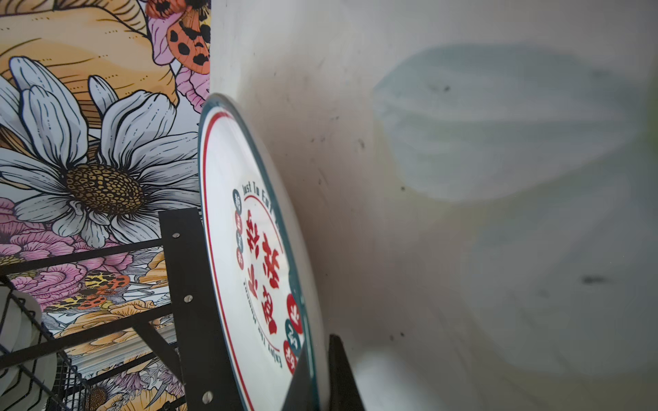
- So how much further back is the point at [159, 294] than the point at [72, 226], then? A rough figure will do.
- ~260 millimeters
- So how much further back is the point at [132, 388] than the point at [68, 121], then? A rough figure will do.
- ~429 millimeters
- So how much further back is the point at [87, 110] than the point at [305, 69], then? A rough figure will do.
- ~153 millimeters
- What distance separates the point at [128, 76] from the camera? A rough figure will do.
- ~256 millimeters
